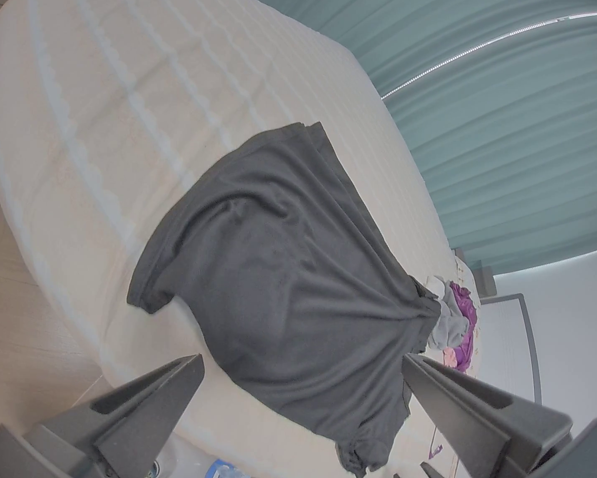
Out of the spot at [156, 199] and the spot at [356, 330], which one is the farther away? -> The spot at [356, 330] is further.
Out of the spot at [390, 341] and the spot at [108, 316], which one is the farther away? -> The spot at [390, 341] is further.
Out of the spot at [127, 103] and the spot at [138, 282], which one is the farther away? -> The spot at [127, 103] is further.
What's the distance from my viewpoint to the spot at [299, 429] in meters? -> Roughly 0.196 metres.
